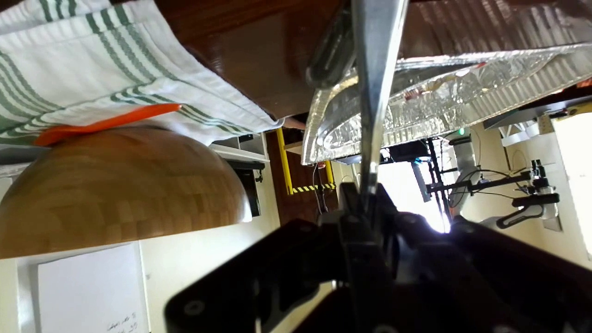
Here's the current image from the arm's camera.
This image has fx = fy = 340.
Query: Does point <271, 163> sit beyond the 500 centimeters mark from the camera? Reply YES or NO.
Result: NO
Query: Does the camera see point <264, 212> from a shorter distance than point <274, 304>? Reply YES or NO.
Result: NO
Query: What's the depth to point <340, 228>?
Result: Maybe 12 centimeters.
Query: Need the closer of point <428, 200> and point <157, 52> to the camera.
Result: point <157, 52>
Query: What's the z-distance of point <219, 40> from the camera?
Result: Estimated at 26 centimeters.
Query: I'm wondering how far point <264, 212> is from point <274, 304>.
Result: They're about 344 centimeters apart.
